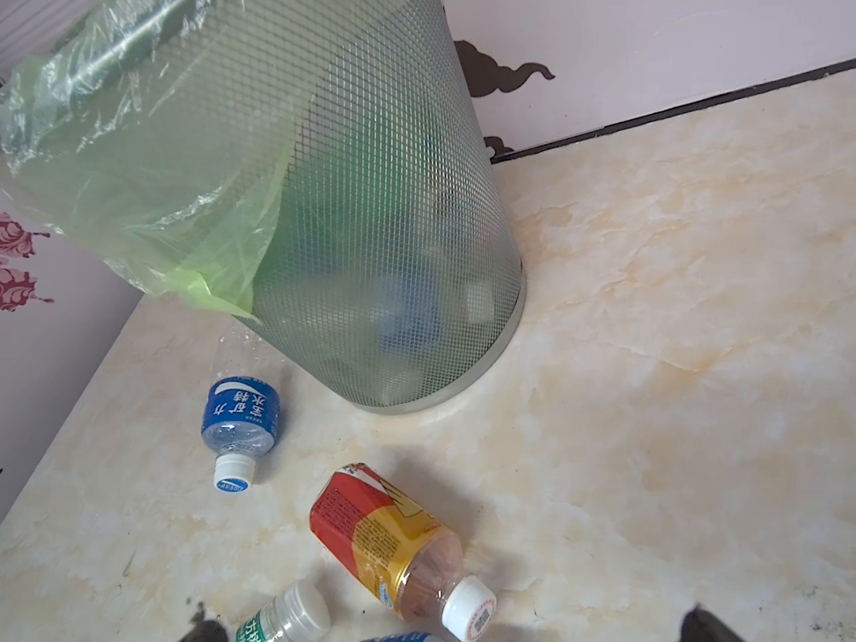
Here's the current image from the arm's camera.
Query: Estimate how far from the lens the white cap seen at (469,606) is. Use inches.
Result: Approx. 10.0 in
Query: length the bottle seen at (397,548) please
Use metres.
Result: Approx. 0.132 m
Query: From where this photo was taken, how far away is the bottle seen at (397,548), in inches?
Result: Approx. 10.7 in
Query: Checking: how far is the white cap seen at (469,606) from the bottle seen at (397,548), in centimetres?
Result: Approx. 5.2 cm
